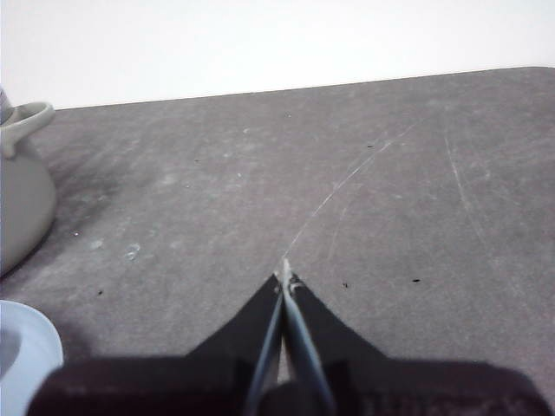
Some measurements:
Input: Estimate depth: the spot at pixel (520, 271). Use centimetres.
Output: approx. 29.0 cm
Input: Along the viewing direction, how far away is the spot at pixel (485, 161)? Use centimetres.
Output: approx. 43.4 cm
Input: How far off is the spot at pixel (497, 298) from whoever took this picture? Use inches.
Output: approx. 10.7 in
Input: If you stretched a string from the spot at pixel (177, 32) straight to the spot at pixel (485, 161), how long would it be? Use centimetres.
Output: approx. 54.9 cm
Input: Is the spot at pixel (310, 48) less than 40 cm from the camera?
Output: nope
